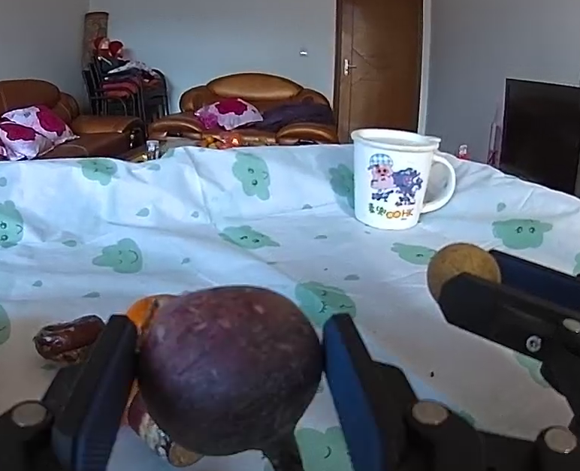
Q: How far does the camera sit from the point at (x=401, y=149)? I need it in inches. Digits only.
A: 18.2
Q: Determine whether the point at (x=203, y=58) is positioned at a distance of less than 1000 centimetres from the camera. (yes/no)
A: Yes.
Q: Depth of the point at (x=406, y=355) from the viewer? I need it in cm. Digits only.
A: 27.2
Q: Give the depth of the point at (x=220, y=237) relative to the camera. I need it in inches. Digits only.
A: 17.3
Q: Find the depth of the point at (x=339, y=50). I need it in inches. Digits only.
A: 168.4
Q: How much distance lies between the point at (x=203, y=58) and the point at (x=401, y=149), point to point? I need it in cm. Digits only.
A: 428.9
